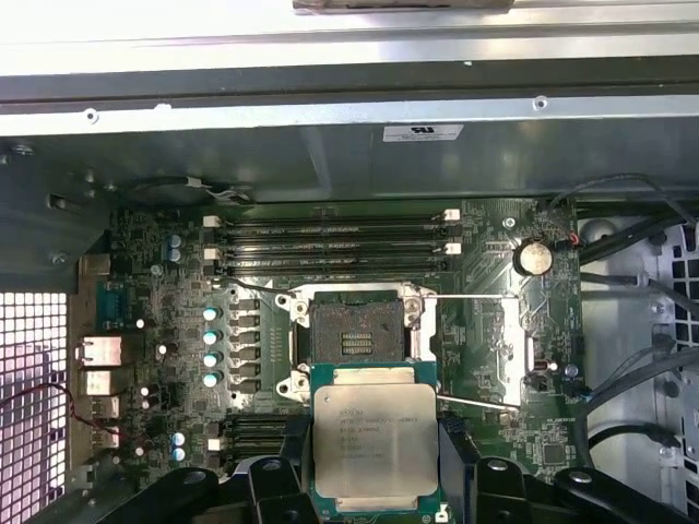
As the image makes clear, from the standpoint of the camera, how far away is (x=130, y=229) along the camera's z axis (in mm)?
282

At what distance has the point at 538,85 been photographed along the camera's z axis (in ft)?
0.43

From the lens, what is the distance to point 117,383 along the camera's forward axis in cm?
25.6

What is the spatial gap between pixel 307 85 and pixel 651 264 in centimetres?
27.5

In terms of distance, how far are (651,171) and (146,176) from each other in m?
0.26

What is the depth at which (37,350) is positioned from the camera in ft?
0.72

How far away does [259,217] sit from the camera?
281 millimetres

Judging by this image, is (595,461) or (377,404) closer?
(377,404)

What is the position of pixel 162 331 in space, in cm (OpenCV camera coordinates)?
(-11.9, 4.1, 27.8)

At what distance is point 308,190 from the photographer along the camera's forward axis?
0.26 metres

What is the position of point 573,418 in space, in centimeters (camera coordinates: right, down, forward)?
(14.2, 9.5, 27.0)

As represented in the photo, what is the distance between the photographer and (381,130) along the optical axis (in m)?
0.17

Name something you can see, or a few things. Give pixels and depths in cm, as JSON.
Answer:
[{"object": "cpu cover", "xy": [511, 354], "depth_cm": 23.2}, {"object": "thin locking lever", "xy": [470, 297], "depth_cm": 27.5}]

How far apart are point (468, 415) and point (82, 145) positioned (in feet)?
0.82

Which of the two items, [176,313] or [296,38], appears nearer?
[176,313]

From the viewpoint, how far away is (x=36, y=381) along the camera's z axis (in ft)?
0.71

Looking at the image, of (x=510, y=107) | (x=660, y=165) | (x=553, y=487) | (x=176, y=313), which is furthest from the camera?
(x=176, y=313)

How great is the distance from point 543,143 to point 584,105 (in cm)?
5.4
